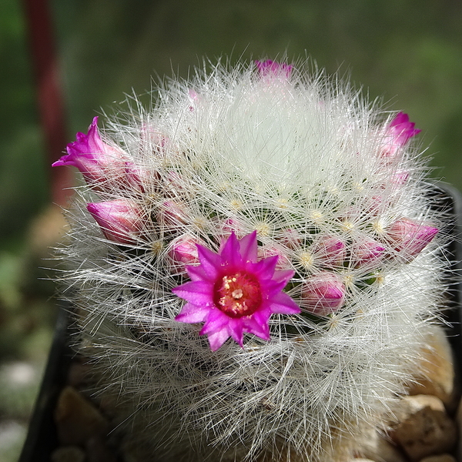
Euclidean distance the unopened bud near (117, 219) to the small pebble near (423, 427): 6.1 cm.
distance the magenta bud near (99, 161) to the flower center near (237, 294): 3.1 cm.
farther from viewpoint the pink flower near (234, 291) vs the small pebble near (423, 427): The small pebble.
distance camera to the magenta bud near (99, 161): 11.2 cm.
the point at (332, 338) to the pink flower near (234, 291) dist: 1.6 cm.
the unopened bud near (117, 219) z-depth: 10.6 cm.
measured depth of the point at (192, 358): 10.6 cm.
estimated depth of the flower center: 9.6 cm.
